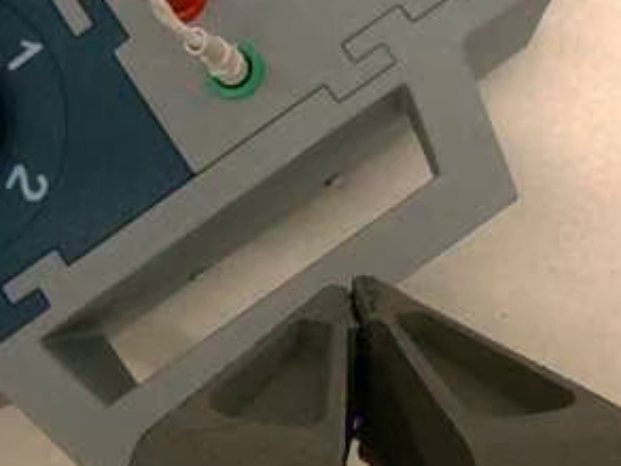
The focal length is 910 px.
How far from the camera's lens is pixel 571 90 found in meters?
0.28

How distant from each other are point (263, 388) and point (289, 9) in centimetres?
13.1

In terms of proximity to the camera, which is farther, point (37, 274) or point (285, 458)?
point (37, 274)

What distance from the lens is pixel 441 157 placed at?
20.3 centimetres

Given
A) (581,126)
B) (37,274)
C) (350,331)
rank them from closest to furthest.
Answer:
(350,331)
(37,274)
(581,126)

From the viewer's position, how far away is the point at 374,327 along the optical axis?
0.12 meters

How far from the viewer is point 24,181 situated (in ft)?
0.70

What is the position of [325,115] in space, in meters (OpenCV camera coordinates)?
(0.003, -0.027, 0.206)

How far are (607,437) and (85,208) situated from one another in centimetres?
15.2

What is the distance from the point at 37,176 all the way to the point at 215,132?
4.4cm

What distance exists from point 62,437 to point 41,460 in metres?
0.10

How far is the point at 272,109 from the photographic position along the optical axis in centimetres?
20.8

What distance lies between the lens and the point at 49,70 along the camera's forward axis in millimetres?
215

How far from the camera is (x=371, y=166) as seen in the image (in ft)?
0.94

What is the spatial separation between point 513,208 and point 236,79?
11.6 cm

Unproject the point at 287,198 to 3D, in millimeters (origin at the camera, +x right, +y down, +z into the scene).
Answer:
(-6, -9, 234)

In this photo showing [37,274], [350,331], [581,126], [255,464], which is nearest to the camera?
[255,464]

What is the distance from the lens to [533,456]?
0.08 m

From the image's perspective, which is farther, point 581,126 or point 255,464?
point 581,126

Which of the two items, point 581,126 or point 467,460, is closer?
point 467,460

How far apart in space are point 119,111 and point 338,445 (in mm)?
145

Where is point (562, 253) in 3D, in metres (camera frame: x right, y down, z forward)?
(0.078, 0.006, 0.282)

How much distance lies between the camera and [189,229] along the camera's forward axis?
0.21m
